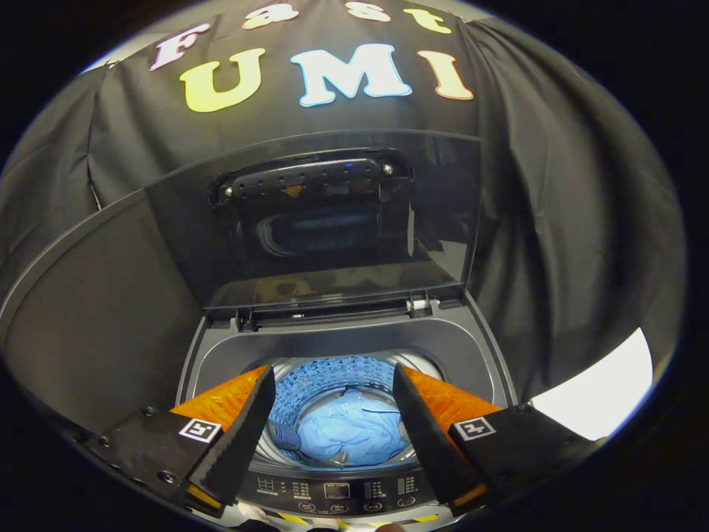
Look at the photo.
How far apart are the raised lid seen at (331, 222) and pixel (492, 363) in real space, point to point? Report lengths in metres.

That's roughly 0.257 m.

Along the viewing direction, how far away is the raised lid seen at (331, 222)? Report lengths in metres.

Roughly 0.240 m.

For pixel (255, 204) and pixel (513, 173), whose distance to the camera is larger?

Probably pixel (513, 173).

Let me know whether pixel (492, 363) is farther from the camera than 0.1 m.

yes

Give the depth of pixel (367, 187) relative to the camera. Report lengths in metres.

About 0.217 m from the camera.

Pixel (527, 256) — depth? Report lengths in metres.

The depth is 0.684 m.

